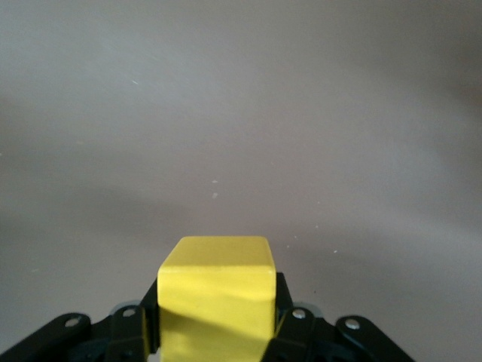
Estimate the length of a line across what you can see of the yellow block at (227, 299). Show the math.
Actual span ≈ 4.8 cm
Edges: (158, 299), (274, 299)
Span in the image = 274 − 158 = 116 px
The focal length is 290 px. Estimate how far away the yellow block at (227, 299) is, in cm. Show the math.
Depth = focal length × actual span / span in the image = 290 × 4.8 / 116 = 12.0 cm
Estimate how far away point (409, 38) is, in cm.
29.4
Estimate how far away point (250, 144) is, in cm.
31.8
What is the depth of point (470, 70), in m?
0.29
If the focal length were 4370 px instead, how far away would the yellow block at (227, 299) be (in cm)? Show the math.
Depth = focal length × actual span / span in the image = 4370 × 4.8 / 116 = 180.8 cm
